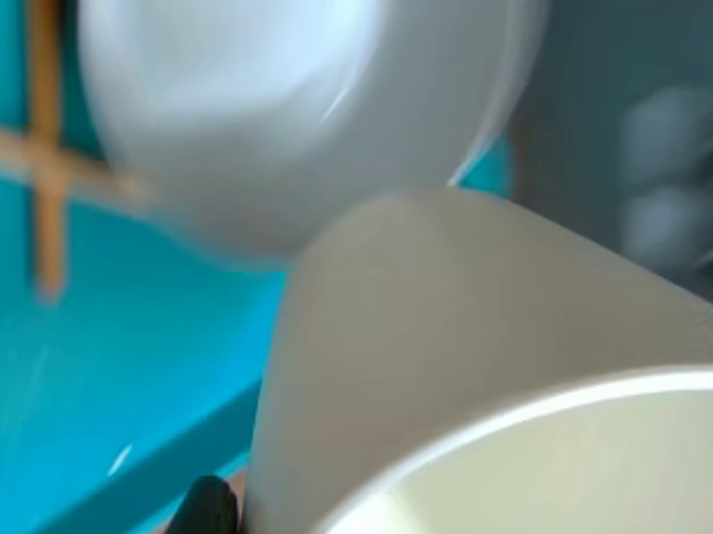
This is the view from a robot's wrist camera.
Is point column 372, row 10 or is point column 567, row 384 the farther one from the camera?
point column 372, row 10
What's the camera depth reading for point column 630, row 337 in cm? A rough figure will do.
8 centimetres
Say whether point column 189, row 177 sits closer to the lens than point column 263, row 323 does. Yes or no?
yes
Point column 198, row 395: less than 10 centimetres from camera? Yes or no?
no
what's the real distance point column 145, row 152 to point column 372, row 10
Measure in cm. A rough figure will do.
8 centimetres
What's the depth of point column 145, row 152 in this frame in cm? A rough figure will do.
19 centimetres
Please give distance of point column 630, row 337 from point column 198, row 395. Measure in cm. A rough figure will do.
18 centimetres
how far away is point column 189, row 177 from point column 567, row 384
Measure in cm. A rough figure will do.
14 centimetres
